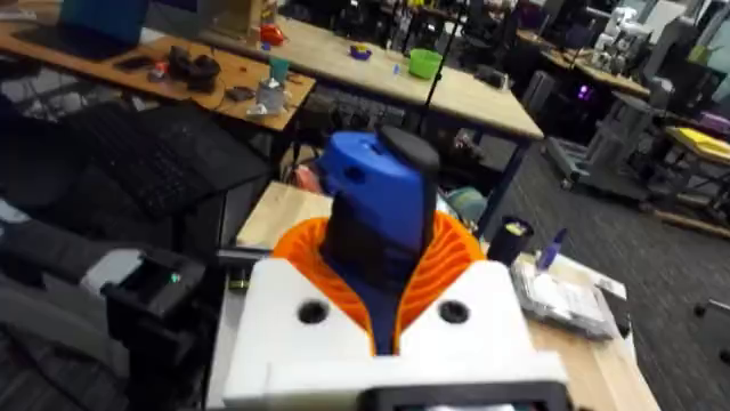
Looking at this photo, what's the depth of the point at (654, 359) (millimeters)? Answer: Roughly 2123 millimeters.
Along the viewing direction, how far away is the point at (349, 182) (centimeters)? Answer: The camera is 15.1 centimeters from the point at (349, 182).
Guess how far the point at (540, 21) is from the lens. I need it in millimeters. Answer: Approximately 5397 millimeters.
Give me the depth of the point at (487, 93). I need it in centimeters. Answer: Roughly 270.7 centimeters.
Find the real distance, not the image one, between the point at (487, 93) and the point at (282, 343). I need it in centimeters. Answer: About 280.6 centimeters apart.
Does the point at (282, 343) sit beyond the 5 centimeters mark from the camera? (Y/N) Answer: Y.
